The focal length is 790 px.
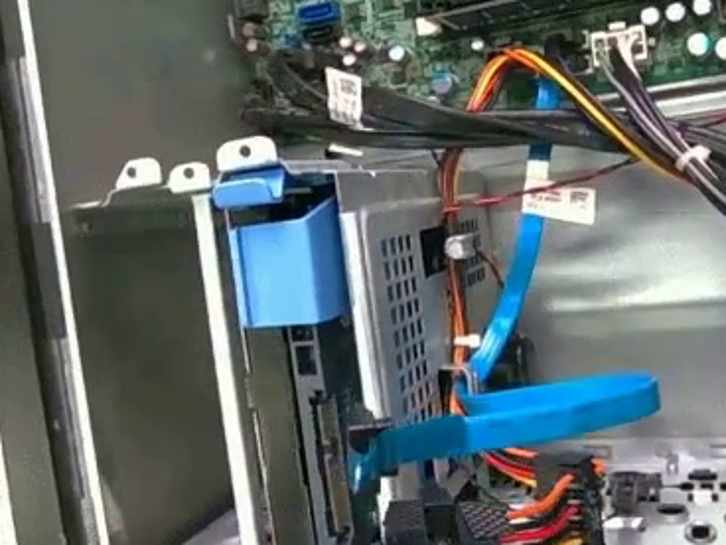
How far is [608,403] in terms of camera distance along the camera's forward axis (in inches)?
6.93

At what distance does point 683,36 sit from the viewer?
278mm

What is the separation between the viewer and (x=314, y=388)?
8.01 inches

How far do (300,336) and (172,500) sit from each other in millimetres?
105

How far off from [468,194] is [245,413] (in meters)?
0.145

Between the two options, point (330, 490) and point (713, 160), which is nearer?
point (330, 490)

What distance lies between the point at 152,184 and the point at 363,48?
0.139 metres

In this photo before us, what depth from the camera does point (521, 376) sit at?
300 millimetres

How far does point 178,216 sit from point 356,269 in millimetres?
120

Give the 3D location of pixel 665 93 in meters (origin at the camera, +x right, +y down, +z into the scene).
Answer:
(0.114, -0.067, 0.287)

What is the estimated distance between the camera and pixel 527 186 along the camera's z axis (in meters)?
0.263

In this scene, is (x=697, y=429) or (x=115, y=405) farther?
(x=697, y=429)

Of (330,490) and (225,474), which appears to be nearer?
(330,490)

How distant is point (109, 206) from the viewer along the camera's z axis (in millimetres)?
225

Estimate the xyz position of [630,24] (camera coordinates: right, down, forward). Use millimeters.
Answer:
(99, -91, 281)

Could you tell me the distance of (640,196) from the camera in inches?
12.16

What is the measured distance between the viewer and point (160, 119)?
28.1cm

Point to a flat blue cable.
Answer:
(515, 415)

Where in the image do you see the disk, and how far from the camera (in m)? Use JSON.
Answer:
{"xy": [289, 263], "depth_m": 0.197}
